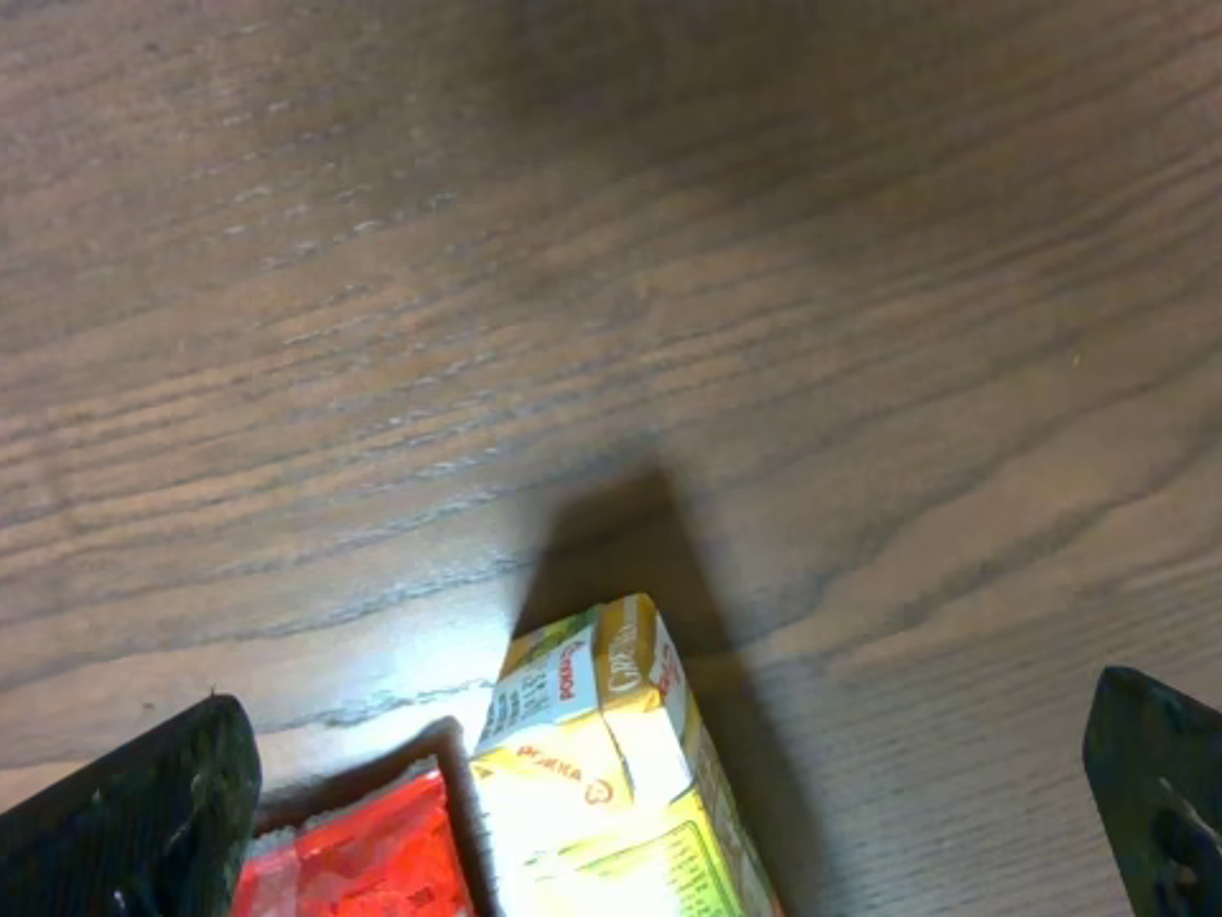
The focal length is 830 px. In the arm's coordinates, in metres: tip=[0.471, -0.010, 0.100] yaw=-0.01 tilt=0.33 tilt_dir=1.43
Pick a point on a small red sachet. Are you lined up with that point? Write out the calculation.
Small red sachet: pixel (367, 862)
Where the gripper would land: (633, 555)
Offset right in the picture ≈ -0.062 m
Offset up in the picture ≈ -0.068 m
Picture right, in the arm's axes = (cos(yaw), sin(yaw)) = (cos(-0.01), sin(-0.01)) = (1.000, -0.010)
Picture up, in the arm's axes = (-sin(yaw), cos(yaw)) = (0.010, 1.000)
Move = offset right × picture right + offset up × picture up = -0.062 × (1.000, -0.010) + (-0.068) × (0.010, 1.000) = (-0.063, -0.067) m
New position = tip + move = (0.471, -0.010) + (-0.063, -0.067) = (0.408, -0.077) m
Distance to move = √((-0.063)² + (-0.067)²) = 0.092 m
Lined up (within 0.02 m)? 0.092 ≥ 0.02, so no
